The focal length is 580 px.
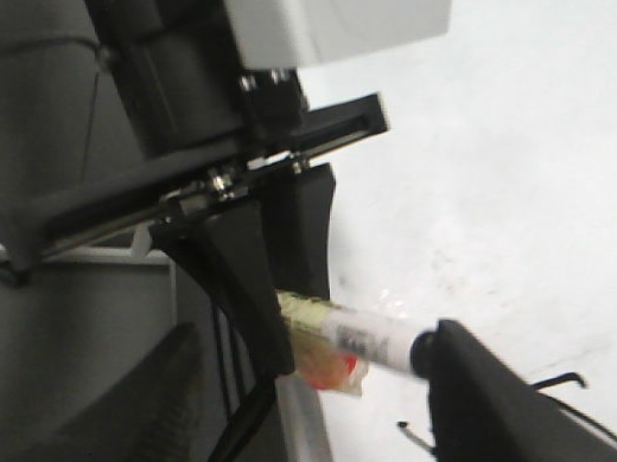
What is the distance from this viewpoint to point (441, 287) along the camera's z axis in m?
0.32

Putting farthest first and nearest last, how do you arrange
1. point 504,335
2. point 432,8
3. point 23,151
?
point 23,151, point 504,335, point 432,8

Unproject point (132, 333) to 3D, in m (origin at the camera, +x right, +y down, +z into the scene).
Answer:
(-0.362, 0.210, 1.222)

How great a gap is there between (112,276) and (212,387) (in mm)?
792

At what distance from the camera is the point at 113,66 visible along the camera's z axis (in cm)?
22.2

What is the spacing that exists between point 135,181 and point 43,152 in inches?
42.80

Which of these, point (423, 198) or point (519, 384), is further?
point (423, 198)

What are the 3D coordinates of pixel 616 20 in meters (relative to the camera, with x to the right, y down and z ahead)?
(0.194, -0.133, 0.358)

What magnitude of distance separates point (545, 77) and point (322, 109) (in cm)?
19.3

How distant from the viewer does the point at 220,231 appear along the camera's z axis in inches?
8.19

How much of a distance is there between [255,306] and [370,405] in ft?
0.40

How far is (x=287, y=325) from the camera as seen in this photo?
229 mm

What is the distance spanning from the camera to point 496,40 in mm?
398

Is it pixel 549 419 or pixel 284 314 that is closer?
pixel 549 419

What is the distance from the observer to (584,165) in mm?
322

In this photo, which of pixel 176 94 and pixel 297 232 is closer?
pixel 176 94

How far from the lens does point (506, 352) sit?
11.49 inches

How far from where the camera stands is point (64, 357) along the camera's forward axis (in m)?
1.25

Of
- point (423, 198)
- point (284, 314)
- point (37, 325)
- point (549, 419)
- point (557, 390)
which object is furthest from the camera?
point (37, 325)

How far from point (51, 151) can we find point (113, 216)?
3.547 feet

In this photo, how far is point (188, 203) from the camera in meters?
0.21

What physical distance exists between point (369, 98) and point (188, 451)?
0.19 m

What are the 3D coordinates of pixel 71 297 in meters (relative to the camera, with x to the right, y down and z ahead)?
(-0.527, 0.148, 1.328)
